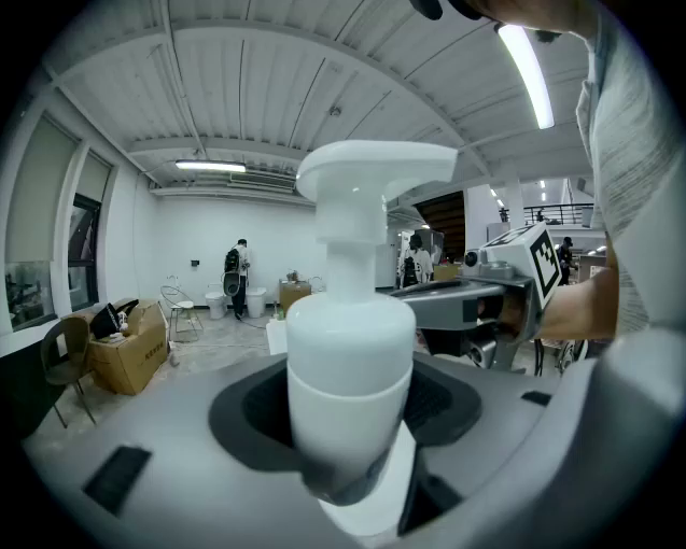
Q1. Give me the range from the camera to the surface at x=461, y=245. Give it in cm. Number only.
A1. 417.7

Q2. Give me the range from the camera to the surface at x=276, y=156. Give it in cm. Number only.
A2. 223.8

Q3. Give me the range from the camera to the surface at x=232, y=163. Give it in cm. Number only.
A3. 212.8

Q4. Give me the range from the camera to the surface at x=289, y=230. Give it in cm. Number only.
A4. 411.4

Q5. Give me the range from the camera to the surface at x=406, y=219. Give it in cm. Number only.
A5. 502.5

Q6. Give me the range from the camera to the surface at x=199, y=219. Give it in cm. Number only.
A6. 307.4

